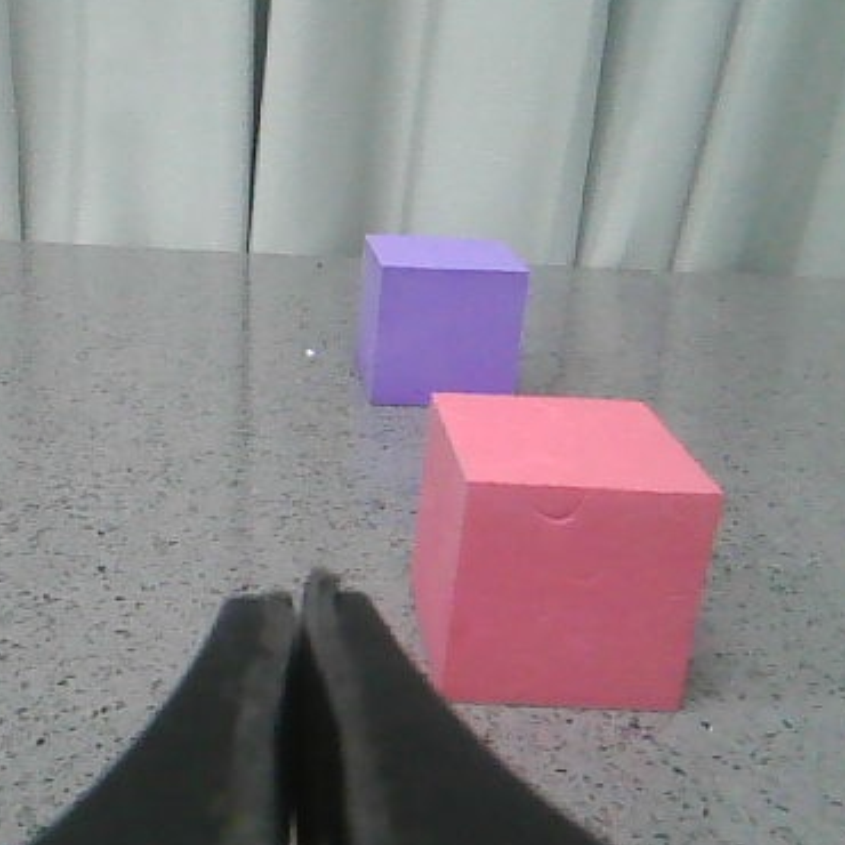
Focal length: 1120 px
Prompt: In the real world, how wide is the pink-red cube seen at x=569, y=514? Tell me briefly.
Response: Something like 3.0 inches.

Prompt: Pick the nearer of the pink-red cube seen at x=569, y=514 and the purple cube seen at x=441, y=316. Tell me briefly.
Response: Should be the pink-red cube.

